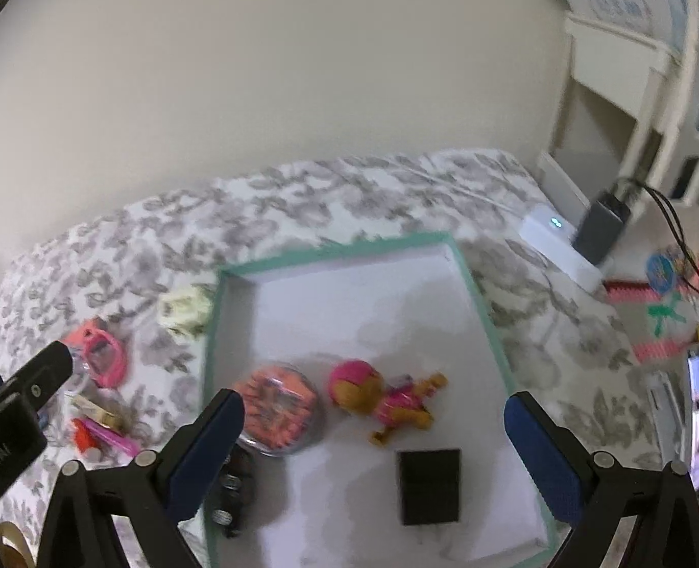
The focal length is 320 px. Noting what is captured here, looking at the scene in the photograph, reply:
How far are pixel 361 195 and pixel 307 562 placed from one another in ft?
1.294

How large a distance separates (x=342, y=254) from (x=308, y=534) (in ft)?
0.803

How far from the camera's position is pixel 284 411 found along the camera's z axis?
21.0 cm

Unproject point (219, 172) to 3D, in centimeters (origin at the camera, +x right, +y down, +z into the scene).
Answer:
(-22.4, -19.2, 48.4)

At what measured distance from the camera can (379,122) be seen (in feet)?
1.454

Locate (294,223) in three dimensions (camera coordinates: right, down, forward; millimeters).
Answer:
(-67, -74, 375)

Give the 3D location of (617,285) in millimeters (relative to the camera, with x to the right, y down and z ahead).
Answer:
(321, -3, 277)

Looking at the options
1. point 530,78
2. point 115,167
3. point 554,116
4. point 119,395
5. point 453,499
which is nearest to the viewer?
point 453,499

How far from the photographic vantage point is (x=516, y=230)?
0.337m

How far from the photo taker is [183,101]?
0.386 metres

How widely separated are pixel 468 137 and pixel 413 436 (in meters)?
0.463

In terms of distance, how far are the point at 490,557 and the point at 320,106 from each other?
0.557 m

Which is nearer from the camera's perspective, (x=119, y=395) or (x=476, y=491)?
(x=476, y=491)

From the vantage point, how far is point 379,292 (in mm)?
293

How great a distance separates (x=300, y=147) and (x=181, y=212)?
0.700 feet

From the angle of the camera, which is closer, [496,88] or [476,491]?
[476,491]

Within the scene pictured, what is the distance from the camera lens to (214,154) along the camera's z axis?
461mm

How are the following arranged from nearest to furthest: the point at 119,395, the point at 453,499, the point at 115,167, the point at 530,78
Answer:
the point at 453,499, the point at 119,395, the point at 530,78, the point at 115,167

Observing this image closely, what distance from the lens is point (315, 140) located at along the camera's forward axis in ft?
1.510

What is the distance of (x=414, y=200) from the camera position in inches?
15.04

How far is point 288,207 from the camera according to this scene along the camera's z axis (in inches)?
15.62

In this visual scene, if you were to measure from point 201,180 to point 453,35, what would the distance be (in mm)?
465
